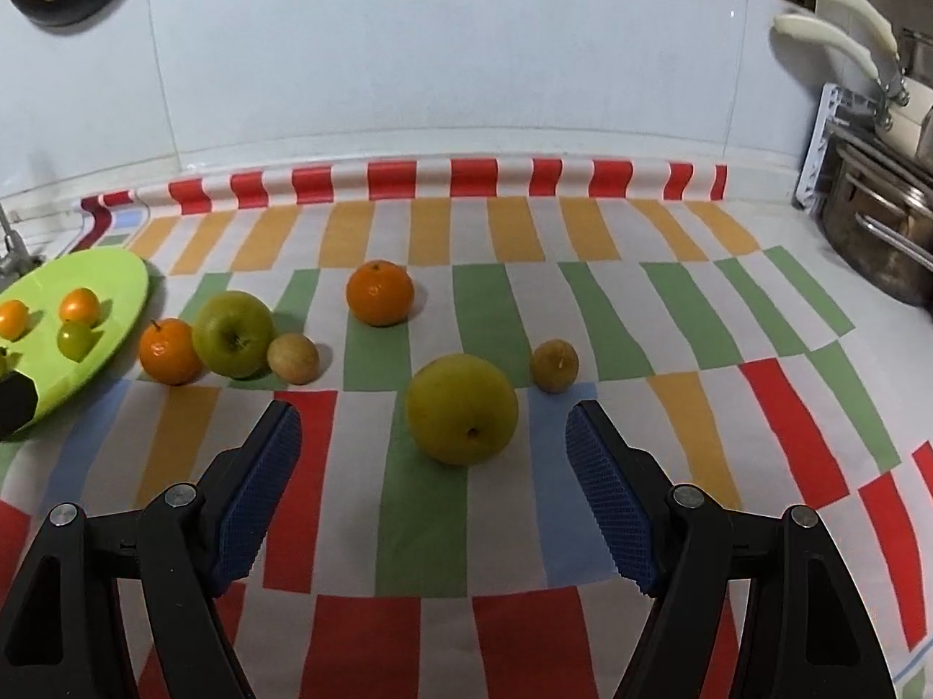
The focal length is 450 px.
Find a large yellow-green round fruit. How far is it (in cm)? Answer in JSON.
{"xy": [461, 404], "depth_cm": 17.3}
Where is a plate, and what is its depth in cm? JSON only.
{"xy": [112, 274], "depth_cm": 30.4}
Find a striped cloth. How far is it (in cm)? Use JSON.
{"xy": [409, 589], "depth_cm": 14.5}
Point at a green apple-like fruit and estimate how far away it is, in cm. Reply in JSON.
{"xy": [233, 330], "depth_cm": 21.8}
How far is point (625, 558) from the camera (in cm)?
6.8
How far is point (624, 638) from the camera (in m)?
0.119
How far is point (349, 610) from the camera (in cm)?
13.7
